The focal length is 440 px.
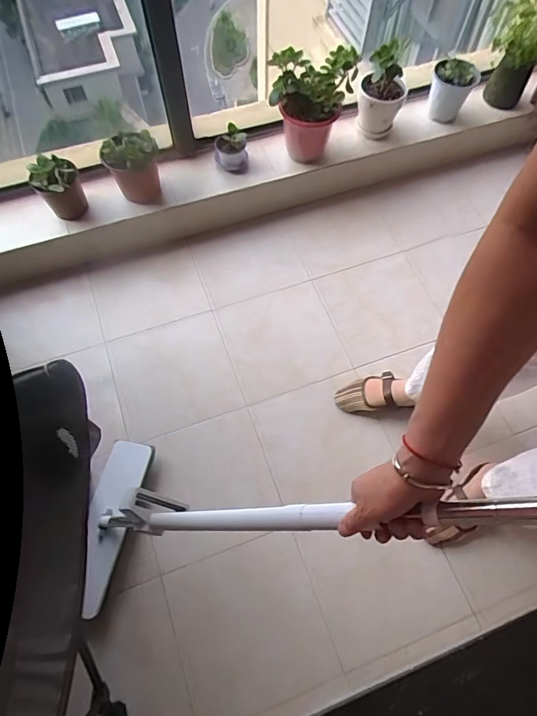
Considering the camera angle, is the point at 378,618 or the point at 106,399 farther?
the point at 106,399

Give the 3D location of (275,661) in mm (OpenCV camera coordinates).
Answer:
(15, 618, 891)

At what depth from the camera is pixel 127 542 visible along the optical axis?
945 millimetres

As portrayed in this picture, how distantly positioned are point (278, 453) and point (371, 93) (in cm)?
102.1

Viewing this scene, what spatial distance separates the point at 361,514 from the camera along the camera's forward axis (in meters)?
0.425

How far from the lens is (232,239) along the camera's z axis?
1291mm

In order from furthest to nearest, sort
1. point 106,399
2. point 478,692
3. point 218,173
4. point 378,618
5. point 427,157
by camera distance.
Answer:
point 427,157
point 218,173
point 106,399
point 378,618
point 478,692

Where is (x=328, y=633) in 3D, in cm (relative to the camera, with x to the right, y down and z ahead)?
(12.5, 57.6, 91.2)

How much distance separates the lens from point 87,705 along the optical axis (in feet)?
2.528

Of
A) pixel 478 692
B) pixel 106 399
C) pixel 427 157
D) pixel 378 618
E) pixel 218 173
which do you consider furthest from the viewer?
pixel 427 157

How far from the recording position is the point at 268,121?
4.325 feet

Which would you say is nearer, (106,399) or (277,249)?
(106,399)

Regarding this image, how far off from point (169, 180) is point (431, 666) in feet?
4.248

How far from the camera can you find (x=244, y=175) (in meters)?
1.228

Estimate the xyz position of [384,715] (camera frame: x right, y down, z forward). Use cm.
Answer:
(21.8, 67.2, 82.0)

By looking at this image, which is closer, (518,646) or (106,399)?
(518,646)

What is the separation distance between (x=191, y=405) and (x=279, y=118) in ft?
2.921

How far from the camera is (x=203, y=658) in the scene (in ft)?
2.941

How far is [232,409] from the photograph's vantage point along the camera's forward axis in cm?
109.7

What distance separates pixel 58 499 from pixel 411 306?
3.243ft

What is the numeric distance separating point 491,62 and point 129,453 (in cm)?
153.3

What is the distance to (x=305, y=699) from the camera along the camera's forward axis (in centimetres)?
84.6

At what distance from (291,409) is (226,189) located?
2.078 feet
